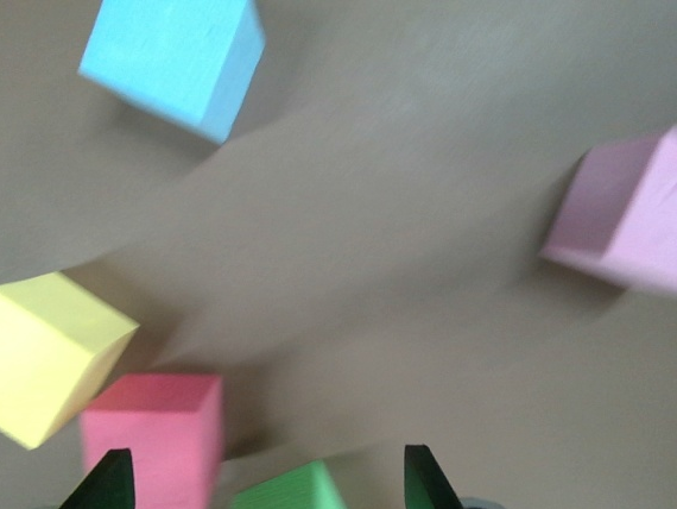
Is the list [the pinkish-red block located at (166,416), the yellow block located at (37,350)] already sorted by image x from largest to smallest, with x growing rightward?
Yes
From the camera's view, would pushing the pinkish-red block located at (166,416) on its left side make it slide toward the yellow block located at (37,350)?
No
